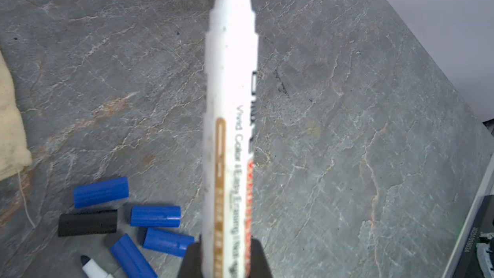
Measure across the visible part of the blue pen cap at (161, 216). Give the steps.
Real span ~ 3.4 cm
Edge pixels: (131, 215), (180, 217)
Span in the image = sqrt((180 - 131)**2 + (217 - 215)**2) = 49 px
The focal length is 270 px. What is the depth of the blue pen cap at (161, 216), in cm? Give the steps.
Distance = focal length * real span / span in the image = 270 * 3.4 / 49 = 18.7 cm
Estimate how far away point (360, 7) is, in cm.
44.2
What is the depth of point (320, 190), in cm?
26.2
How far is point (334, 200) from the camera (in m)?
0.264
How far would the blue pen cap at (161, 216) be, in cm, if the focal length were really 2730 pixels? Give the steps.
Distance = focal length * real span / span in the image = 2730 * 3.4 / 49 = 189.4 cm
